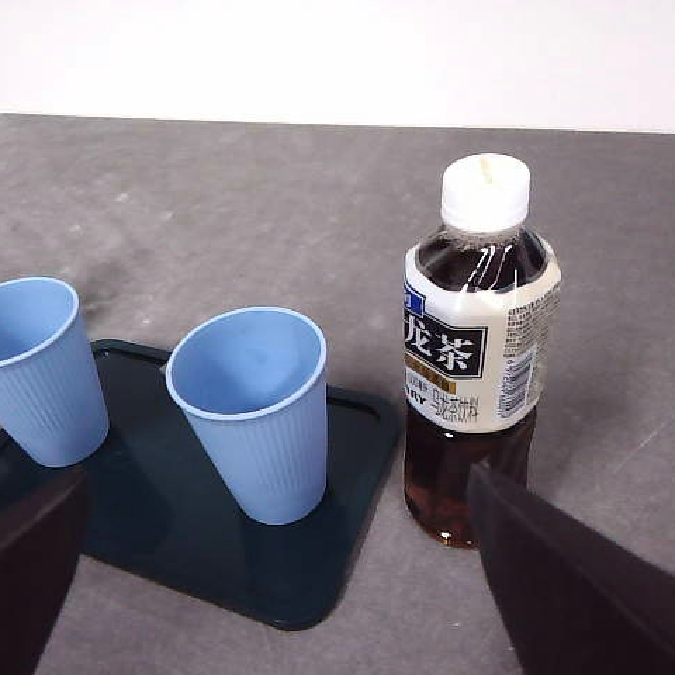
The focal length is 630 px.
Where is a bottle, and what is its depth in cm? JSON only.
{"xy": [484, 274], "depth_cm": 23.2}
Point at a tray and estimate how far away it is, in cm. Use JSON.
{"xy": [165, 519], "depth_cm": 38.0}
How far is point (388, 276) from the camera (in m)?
0.529
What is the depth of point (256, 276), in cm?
55.7
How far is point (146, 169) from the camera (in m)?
0.749
